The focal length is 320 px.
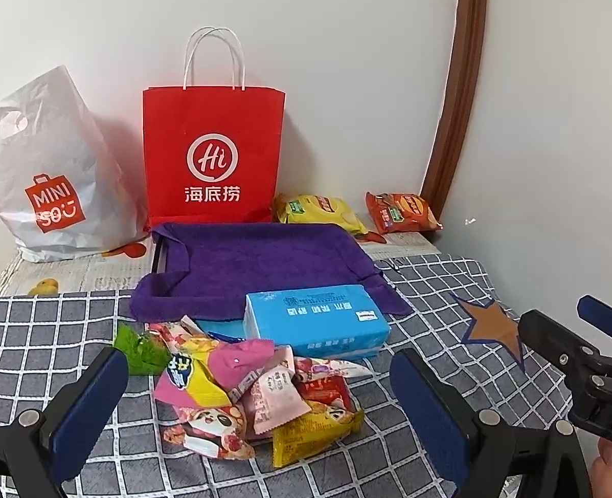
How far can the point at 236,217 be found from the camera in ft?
1.807

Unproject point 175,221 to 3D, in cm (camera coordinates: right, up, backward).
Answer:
(-22.5, 4.9, -51.4)

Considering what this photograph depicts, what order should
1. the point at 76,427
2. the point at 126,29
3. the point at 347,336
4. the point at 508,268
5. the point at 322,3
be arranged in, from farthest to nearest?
the point at 508,268 > the point at 322,3 > the point at 126,29 > the point at 347,336 > the point at 76,427

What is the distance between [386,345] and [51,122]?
55.0 centimetres

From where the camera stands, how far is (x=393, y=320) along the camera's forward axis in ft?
1.466

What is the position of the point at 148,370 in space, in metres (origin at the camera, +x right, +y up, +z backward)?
(-0.161, -0.127, -0.280)

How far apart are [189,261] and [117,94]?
13.27 inches

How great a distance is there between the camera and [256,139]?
0.491 meters

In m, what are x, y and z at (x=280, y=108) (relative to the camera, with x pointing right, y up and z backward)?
(-0.035, 0.226, -0.473)

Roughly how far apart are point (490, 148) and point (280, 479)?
2.475 ft

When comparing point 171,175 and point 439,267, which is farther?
point 439,267

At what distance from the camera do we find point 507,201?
1.977ft

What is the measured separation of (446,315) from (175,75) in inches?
24.32

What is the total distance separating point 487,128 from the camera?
2.047 ft

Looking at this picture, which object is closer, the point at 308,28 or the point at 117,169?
the point at 117,169

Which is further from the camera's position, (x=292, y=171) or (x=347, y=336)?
(x=292, y=171)

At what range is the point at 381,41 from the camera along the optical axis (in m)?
0.558

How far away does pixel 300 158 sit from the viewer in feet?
2.149

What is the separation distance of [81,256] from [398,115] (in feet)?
2.383

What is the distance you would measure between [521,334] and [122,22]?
0.650 meters

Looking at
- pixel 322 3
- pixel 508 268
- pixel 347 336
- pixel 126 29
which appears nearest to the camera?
pixel 347 336

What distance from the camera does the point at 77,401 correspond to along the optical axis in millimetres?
61

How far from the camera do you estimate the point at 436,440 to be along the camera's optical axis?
7.2 centimetres
